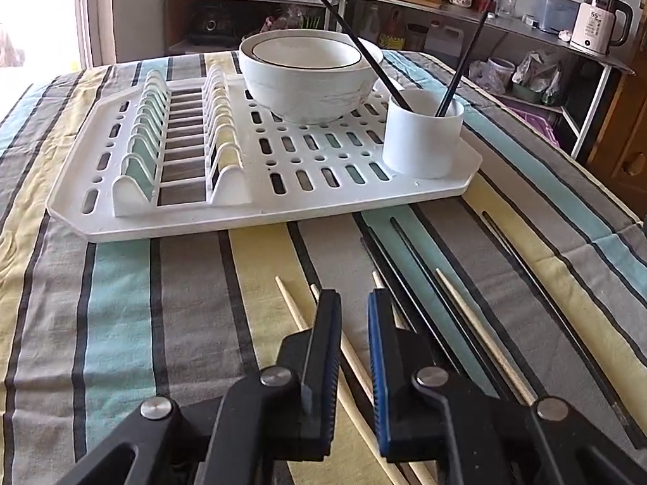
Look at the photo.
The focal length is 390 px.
If pixels are streamed from the bottom row upward, does the black chopstick at column 635, row 433 arrive after the white cup at column 420, row 144? Answer in JSON. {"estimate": "no"}
With fake shallow focus locked on the nearest part of the scene, which of the black chopstick at column 635, row 433 or the white cup at column 420, row 144 would look softer? Answer in JSON. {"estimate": "the white cup"}
After a horizontal mirror of the image, is the black chopstick at column 635, row 433 found to the right or left of the white cup at column 420, row 144? Answer in JSON. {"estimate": "left"}
